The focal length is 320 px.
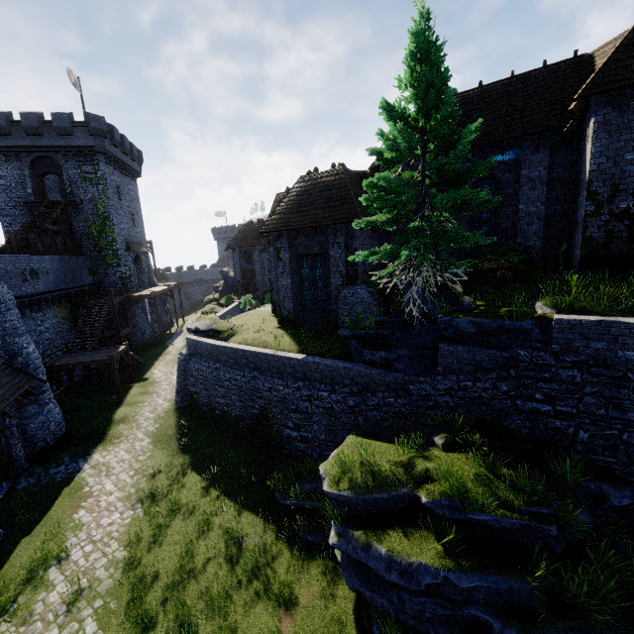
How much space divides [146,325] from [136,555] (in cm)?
2964

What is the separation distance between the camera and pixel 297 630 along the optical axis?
811 cm

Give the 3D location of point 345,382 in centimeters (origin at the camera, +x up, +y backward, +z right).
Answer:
(-268, -1291, 115)

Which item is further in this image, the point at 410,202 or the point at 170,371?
the point at 170,371

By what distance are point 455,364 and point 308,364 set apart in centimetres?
602

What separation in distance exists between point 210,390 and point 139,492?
5.48m

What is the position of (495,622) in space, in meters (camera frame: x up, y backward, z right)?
(-6.06, -6.29, 3.55)

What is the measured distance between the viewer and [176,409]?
1923 cm

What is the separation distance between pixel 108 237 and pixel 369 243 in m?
28.7

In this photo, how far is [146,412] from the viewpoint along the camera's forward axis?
2014 centimetres

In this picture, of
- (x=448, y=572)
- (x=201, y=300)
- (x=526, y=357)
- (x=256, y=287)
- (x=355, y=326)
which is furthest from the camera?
(x=201, y=300)

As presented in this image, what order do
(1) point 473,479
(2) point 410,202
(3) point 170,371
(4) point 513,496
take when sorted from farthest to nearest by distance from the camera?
1. (3) point 170,371
2. (2) point 410,202
3. (1) point 473,479
4. (4) point 513,496

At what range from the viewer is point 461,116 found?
623 inches

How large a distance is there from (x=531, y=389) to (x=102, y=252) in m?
37.7

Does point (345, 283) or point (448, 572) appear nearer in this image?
point (448, 572)

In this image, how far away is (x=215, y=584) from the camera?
369 inches

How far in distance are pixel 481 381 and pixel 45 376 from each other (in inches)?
860

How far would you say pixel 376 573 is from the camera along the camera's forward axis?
7203 millimetres

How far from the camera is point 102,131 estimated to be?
3045cm

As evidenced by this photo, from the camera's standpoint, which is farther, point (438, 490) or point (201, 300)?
point (201, 300)

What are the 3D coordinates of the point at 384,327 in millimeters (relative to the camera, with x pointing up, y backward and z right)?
(-425, -12961, 2774)

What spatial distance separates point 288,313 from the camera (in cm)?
1969

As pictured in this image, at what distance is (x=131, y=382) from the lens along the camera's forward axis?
79.6 feet
